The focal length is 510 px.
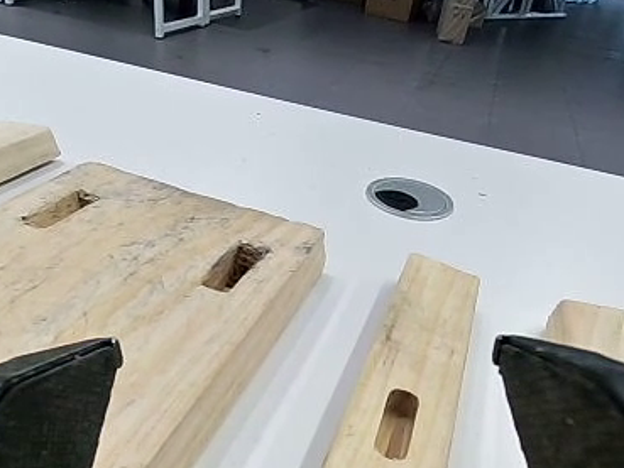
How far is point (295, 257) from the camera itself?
0.231 m

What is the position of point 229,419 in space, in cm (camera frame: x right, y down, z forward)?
(-3.0, 6.8, 18.0)

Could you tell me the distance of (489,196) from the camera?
37.3 cm

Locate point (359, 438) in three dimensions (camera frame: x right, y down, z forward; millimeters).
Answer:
(15, 64, 152)

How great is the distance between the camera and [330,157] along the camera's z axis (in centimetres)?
39.9

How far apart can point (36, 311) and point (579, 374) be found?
0.571ft

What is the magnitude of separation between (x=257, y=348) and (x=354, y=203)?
0.542 ft

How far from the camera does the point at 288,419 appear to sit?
0.600ft

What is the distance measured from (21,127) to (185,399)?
248 mm

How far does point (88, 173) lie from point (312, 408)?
6.86 inches

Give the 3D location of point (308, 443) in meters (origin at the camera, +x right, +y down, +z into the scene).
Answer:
(-0.001, 0.075, 0.174)

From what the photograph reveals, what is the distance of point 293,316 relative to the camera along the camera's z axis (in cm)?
23.5

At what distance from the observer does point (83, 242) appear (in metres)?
0.221

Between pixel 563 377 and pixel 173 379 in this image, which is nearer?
pixel 563 377

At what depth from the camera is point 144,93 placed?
46.9 centimetres

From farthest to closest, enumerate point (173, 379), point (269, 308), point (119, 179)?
point (119, 179) > point (269, 308) > point (173, 379)

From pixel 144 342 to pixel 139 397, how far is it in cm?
2.5

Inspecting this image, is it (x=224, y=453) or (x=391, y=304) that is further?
(x=391, y=304)

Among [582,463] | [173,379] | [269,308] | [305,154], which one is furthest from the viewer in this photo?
[305,154]

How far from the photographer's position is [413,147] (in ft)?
1.430

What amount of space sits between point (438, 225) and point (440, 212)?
1.9 cm

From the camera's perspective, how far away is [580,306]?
9.22 inches

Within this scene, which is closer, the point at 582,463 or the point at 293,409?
the point at 582,463
